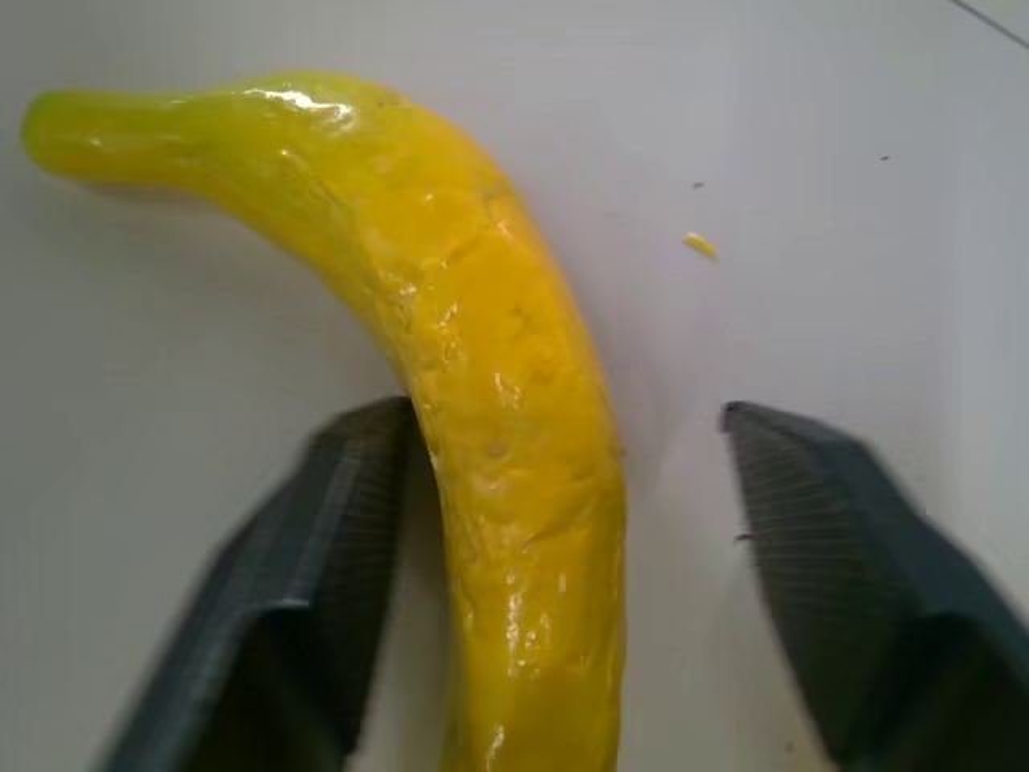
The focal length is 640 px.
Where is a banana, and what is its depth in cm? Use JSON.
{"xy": [497, 435], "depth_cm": 7.3}
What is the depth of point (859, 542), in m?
0.065
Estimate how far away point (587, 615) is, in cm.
7.1
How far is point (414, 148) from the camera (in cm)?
8.3
